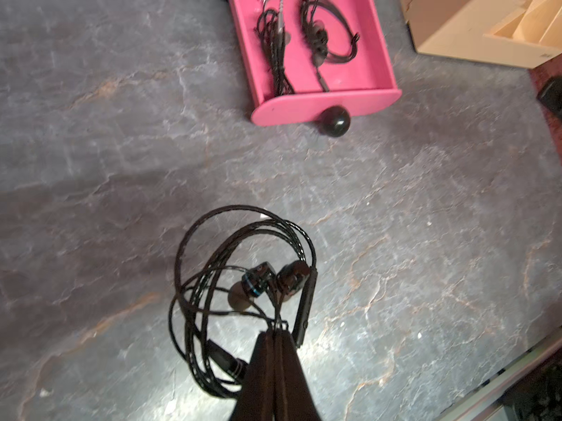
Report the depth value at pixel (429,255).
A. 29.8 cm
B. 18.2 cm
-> A
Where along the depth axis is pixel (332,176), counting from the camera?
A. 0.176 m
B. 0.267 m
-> B
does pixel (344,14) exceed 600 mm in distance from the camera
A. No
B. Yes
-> A
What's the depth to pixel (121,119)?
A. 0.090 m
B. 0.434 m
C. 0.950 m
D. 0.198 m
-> D
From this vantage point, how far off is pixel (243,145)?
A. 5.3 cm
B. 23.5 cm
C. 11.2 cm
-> B
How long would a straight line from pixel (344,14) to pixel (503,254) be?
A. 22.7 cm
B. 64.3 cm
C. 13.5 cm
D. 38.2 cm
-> D
